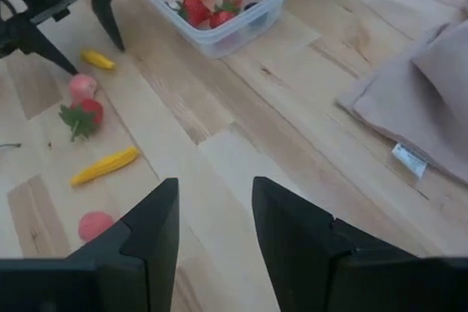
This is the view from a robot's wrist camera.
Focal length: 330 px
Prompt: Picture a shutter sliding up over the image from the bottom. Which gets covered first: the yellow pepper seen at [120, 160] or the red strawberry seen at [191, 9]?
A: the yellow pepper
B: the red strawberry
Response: A: the yellow pepper

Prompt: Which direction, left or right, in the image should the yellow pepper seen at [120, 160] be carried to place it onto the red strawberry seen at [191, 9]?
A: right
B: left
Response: A: right

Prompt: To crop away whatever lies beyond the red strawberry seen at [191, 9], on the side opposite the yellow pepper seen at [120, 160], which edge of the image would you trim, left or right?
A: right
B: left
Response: A: right

